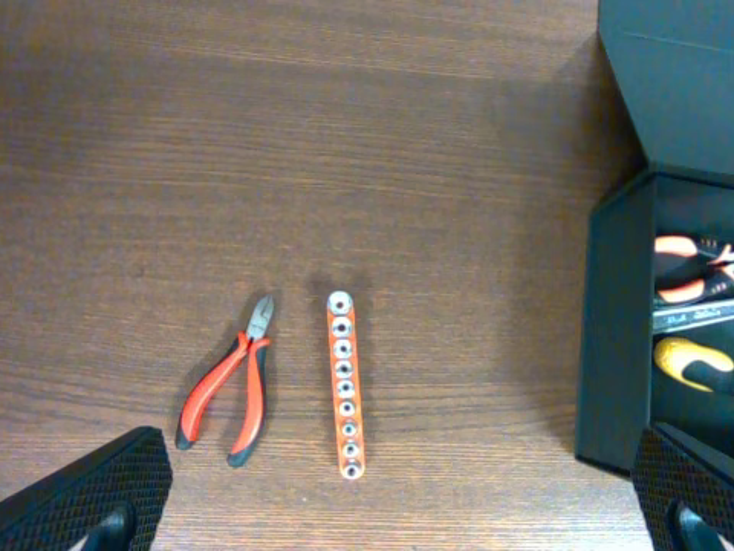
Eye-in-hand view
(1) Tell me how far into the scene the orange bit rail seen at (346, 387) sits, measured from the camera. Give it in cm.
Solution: 32.7
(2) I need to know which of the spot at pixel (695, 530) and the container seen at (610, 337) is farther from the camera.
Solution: container seen at (610, 337)
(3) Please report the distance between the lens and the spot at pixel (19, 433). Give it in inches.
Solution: 13.1
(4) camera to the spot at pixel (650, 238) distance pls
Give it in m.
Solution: 0.289
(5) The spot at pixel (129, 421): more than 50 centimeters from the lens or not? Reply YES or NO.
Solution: NO
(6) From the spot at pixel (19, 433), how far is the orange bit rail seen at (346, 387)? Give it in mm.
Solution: 212
